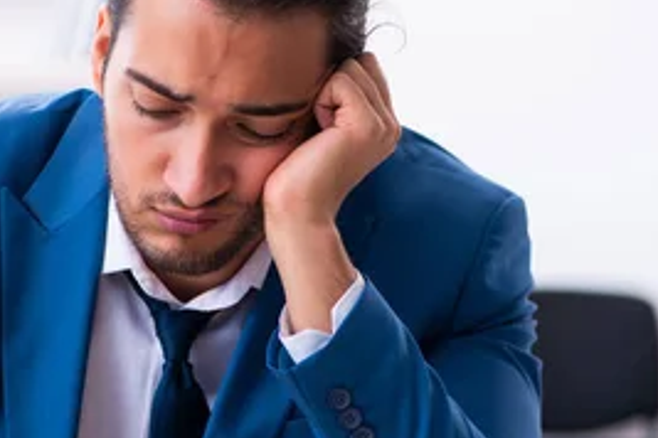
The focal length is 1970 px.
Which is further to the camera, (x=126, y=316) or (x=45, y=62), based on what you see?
(x=45, y=62)

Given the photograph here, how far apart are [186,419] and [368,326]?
271mm

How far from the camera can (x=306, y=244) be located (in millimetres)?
1605

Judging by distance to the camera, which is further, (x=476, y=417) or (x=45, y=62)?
(x=45, y=62)

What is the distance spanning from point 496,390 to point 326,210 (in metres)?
0.24

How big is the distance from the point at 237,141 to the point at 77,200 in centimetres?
19

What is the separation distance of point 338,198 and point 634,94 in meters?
3.31

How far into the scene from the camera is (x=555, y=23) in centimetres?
490

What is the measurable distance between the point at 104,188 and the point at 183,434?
23 centimetres

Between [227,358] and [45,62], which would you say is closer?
[227,358]

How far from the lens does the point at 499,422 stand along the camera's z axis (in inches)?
67.6

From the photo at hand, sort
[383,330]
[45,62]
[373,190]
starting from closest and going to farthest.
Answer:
[383,330] → [373,190] → [45,62]

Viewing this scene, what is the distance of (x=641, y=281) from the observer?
487cm

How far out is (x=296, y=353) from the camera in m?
1.54

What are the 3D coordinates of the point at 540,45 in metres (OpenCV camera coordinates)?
(0.52, -0.43, 4.90)

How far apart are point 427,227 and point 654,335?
3014 mm

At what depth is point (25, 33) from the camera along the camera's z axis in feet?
15.5

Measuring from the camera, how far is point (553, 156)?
489 centimetres

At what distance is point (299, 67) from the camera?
66.3 inches

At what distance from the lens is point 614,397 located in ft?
15.3

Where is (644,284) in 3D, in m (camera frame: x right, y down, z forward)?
(0.77, 0.16, 4.87)

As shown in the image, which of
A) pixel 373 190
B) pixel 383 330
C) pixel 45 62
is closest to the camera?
pixel 383 330

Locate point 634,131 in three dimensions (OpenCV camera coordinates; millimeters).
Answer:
(749, -214, 4890)
